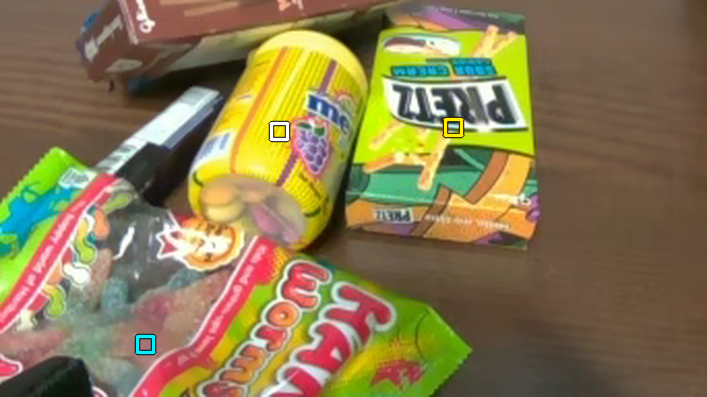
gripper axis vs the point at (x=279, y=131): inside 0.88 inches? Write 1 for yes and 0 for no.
0

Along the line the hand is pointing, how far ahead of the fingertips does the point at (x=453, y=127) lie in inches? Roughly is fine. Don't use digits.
Eight inches

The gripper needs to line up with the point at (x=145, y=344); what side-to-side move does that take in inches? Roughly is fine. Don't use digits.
Left: three inches

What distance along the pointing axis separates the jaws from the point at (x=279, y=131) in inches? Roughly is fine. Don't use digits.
Six inches

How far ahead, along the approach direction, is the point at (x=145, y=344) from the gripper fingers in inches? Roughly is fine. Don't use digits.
Four inches

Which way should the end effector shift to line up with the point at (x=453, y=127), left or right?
Right

